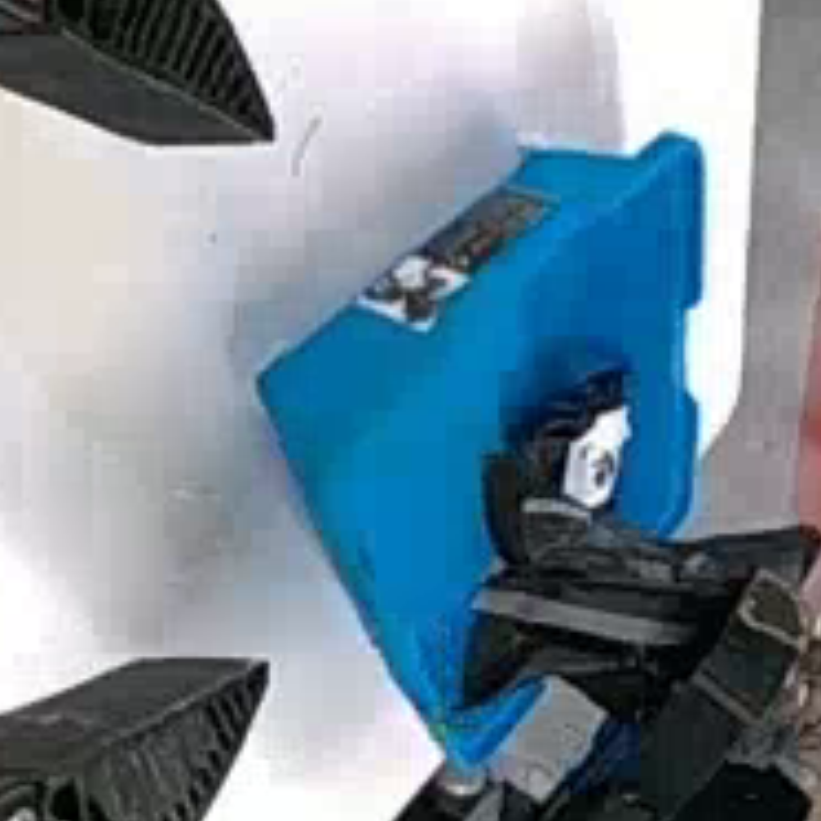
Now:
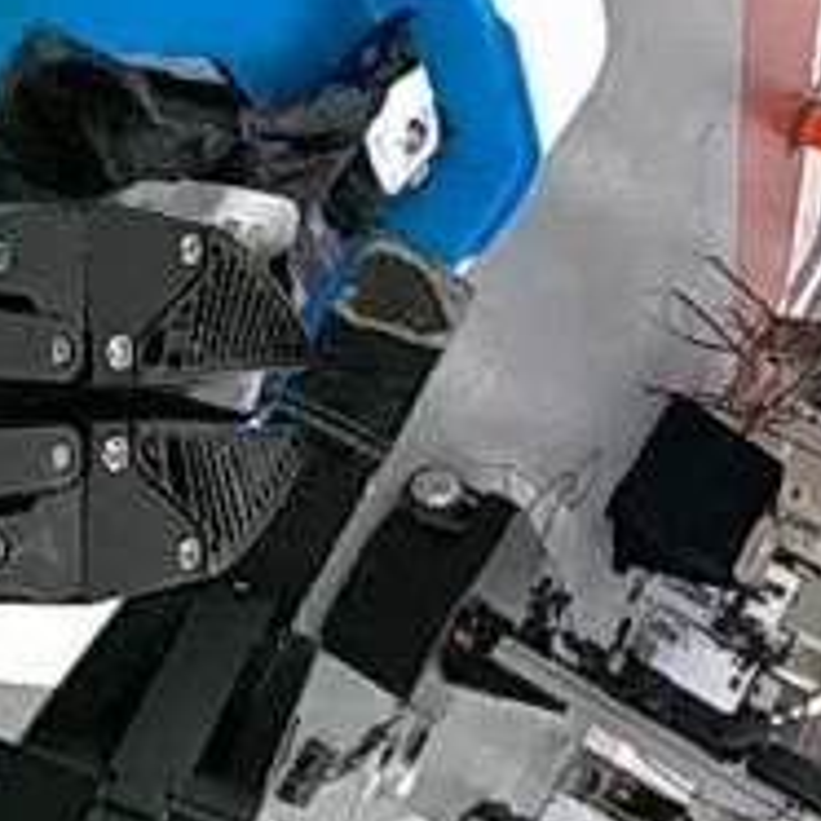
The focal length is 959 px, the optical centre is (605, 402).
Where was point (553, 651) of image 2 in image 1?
out of view
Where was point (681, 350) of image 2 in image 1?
hidden
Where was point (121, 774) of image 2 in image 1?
out of view
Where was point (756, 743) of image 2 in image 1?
out of view
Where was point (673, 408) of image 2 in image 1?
hidden
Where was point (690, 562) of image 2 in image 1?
out of view
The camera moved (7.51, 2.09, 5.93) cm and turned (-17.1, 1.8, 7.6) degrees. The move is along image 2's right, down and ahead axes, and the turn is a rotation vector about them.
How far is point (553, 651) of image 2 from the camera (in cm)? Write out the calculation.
Match in image 1: out of view, so can't triangulate
Depth by eye ≈ 265.9 cm
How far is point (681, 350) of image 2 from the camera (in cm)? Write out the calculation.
Match in image 1: hidden, so can't triangulate
Depth by eye ≈ 489.3 cm
